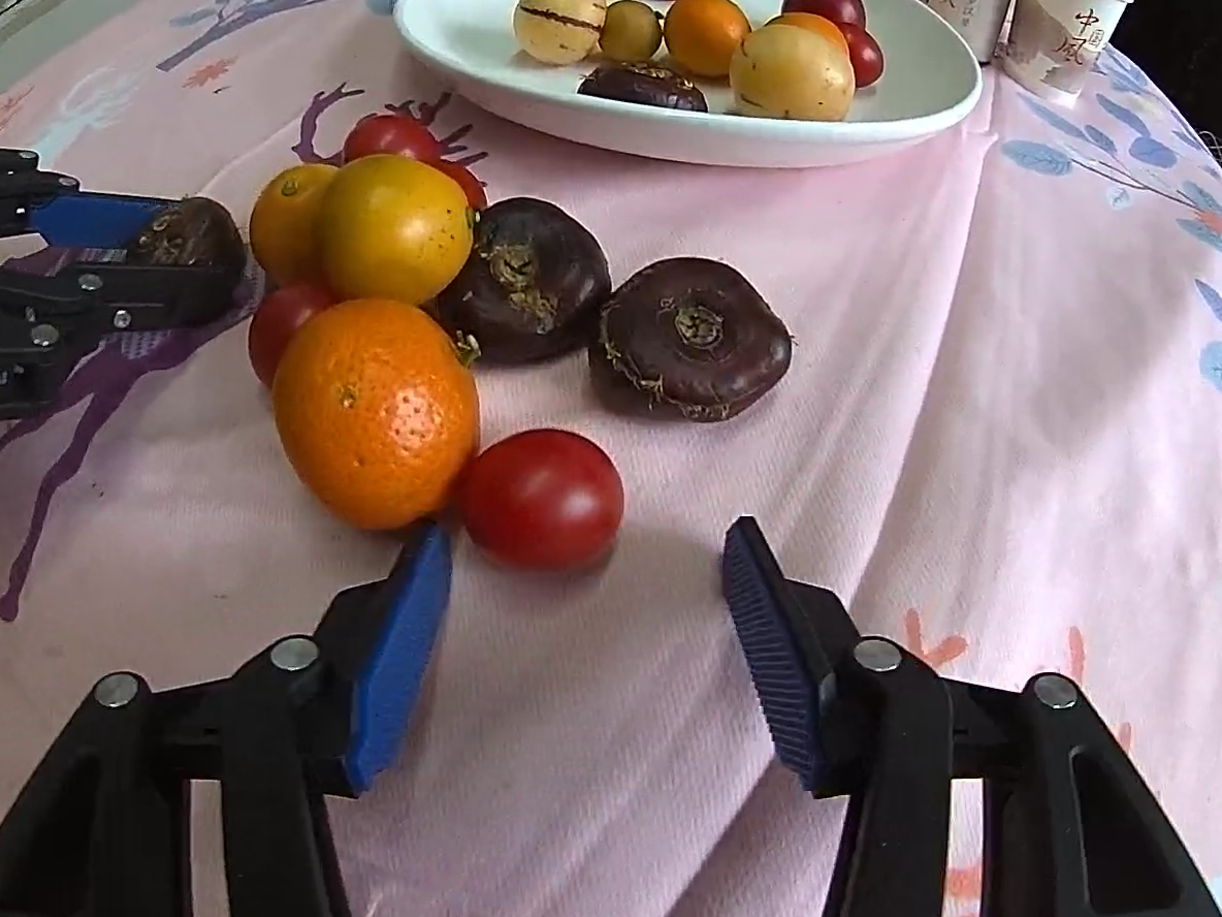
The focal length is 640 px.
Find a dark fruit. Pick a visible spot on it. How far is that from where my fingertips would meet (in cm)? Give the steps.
Where the fingertips would meet: pixel (593, 546), depth: about 12.9 cm
Dark fruit: pixel (685, 341), depth: about 13.9 cm
Forward = object depth - fingertip depth = 13.9 - 12.9 = 1.0 cm
Right of the fingertips: about 2.0 cm
Down from the fingertips: about -4.3 cm
Straight-line distance = sqrt(forward^2 + right^2 + down^2) = sqrt(1.0^2 + 2.0^2 + (-4.3)^2) = 4.8 cm
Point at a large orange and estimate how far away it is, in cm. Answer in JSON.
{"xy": [376, 397], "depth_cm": 10.5}
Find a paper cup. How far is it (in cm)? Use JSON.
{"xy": [1069, 9], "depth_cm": 22.4}
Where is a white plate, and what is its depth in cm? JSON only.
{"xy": [456, 9], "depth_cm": 26.5}
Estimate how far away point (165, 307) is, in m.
0.145
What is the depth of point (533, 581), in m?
0.124
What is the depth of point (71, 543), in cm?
12.1
